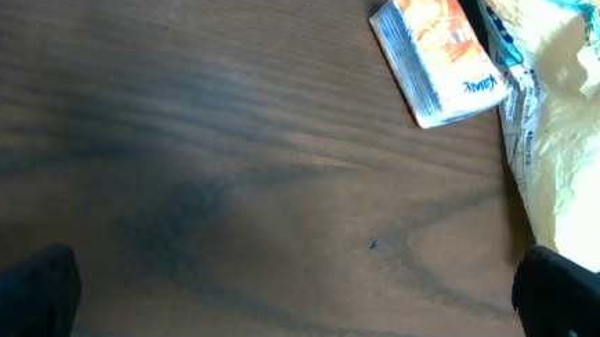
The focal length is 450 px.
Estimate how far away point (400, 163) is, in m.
0.231
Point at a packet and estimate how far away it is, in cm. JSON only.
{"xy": [451, 83], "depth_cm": 23.4}
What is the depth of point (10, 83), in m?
0.165
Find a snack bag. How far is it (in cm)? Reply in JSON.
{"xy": [574, 111], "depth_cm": 24.2}
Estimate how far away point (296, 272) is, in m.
0.184
